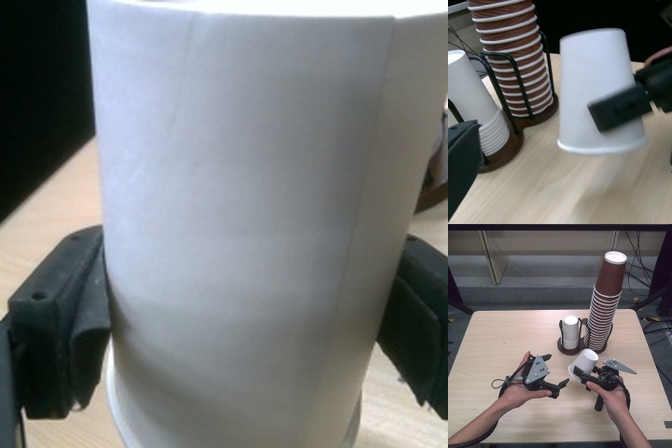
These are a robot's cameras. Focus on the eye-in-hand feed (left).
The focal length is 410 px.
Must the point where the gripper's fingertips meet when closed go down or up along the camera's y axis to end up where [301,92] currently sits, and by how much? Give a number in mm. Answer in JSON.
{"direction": "up", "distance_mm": 22}

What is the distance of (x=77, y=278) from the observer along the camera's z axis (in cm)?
7.2

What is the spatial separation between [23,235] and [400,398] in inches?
16.58

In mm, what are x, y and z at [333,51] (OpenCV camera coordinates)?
(12, -19, 45)

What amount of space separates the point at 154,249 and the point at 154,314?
0.01 meters

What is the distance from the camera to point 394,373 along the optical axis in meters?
0.17

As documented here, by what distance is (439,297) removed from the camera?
0.07m

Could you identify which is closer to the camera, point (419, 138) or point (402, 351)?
point (419, 138)

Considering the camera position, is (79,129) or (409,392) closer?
(409,392)

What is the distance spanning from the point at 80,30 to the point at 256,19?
1.57 m

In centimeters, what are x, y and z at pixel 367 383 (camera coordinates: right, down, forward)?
(5.9, 6.7, 17.3)

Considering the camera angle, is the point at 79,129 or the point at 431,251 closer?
the point at 431,251

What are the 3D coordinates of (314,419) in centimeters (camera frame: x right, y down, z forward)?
(1.7, 3.7, 7.8)

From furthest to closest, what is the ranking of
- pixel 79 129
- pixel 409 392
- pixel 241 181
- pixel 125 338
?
pixel 79 129
pixel 409 392
pixel 125 338
pixel 241 181

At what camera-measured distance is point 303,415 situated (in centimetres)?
7.6

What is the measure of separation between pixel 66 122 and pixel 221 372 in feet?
4.77

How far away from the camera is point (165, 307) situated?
0.07 metres

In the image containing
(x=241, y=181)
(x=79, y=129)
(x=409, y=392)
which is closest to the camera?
(x=241, y=181)

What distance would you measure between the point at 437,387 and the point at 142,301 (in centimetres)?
5.4

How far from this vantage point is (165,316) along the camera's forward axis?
0.07m

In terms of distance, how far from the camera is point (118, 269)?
71 millimetres

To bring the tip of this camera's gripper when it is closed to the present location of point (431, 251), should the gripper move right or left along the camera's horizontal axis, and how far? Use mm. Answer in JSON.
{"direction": "right", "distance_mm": 41}

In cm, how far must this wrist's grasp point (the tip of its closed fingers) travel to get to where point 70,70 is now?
145.8

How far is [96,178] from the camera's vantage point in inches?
19.16

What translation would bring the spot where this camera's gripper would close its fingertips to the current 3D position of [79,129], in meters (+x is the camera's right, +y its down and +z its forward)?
(-0.511, -0.338, 1.284)

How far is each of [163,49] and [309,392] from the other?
6.1 centimetres

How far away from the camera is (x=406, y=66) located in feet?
0.16
